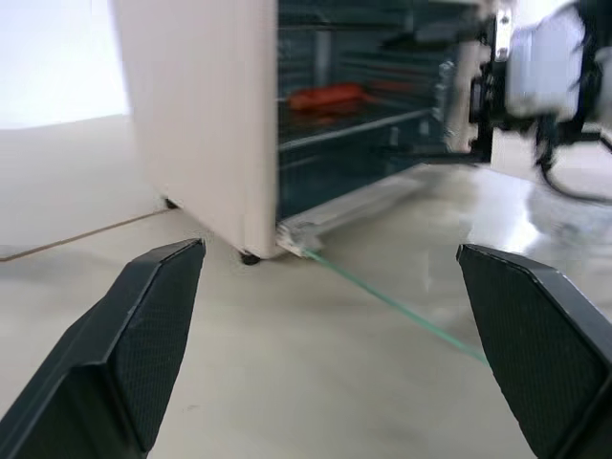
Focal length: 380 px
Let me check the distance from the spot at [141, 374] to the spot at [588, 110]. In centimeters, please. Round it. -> 27 cm
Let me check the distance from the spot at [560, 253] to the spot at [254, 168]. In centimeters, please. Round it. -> 24 cm
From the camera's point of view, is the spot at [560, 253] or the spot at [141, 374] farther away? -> The spot at [560, 253]
